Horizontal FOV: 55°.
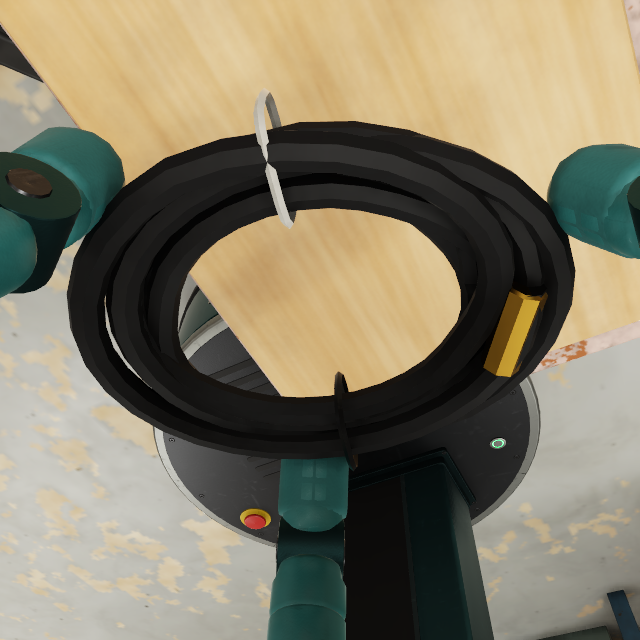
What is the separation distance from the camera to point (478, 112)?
312 millimetres

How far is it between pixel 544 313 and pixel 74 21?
27.0 cm

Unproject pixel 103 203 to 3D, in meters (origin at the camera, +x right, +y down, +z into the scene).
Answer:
(-0.041, -0.022, 0.115)

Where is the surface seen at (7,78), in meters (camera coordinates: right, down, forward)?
(-0.413, -0.319, 0.809)

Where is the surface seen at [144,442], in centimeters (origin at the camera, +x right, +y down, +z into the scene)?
(-34.9, 24.4, 121.8)

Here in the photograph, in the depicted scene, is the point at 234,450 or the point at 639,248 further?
the point at 234,450

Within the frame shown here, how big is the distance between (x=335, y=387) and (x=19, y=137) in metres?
0.866

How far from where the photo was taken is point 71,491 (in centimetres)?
131.6

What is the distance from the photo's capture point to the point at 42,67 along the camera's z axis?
1.002ft

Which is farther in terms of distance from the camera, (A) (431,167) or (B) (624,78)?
(B) (624,78)

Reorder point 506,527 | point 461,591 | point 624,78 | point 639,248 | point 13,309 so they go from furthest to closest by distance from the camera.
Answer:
1. point 506,527
2. point 13,309
3. point 461,591
4. point 624,78
5. point 639,248

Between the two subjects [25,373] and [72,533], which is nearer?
[25,373]

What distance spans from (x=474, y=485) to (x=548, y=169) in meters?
0.650

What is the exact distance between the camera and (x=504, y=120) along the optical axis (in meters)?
0.314

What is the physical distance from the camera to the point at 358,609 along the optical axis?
2.392 feet

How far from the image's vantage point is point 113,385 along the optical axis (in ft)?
0.460

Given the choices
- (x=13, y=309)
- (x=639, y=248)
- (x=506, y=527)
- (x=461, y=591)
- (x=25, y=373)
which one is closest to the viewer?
(x=639, y=248)

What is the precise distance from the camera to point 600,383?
108.9 centimetres

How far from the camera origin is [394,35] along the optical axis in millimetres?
292

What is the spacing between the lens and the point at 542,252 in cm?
12.3

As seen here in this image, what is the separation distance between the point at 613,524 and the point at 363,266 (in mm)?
1229

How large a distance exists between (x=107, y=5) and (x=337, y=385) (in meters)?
0.238

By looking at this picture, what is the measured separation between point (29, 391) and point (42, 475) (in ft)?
0.800
